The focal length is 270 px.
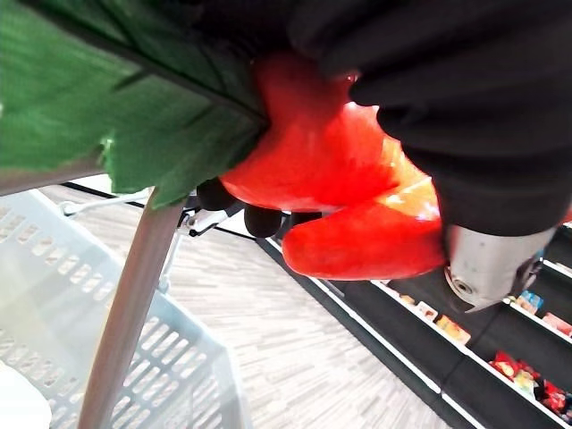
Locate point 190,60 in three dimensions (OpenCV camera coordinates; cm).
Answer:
(-2.4, -3.8, 6.3)

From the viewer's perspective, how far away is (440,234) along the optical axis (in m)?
0.093

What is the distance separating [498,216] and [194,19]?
0.084 m

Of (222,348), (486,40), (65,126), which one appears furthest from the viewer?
(222,348)

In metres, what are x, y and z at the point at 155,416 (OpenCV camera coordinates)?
(-0.122, 0.170, 0.238)

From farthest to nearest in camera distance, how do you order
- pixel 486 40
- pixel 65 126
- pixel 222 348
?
pixel 222 348 → pixel 65 126 → pixel 486 40

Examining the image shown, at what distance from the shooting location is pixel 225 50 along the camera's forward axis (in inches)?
2.87

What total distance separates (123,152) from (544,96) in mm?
90

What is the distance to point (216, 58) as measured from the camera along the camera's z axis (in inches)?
2.75

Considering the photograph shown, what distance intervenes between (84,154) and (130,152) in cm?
1.1

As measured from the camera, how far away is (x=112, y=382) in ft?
0.380

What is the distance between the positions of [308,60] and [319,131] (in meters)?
0.021

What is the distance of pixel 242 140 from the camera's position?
8.2 cm

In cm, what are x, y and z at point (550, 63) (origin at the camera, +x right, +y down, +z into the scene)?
(3.8, -2.4, 4.0)

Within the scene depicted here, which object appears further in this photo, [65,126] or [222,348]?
[222,348]

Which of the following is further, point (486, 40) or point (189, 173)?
point (189, 173)

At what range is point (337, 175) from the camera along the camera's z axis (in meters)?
0.089

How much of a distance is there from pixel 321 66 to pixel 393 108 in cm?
2.1

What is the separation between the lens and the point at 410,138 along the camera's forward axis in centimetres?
6.0

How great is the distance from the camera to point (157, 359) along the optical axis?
0.247 metres

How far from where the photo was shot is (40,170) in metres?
0.069
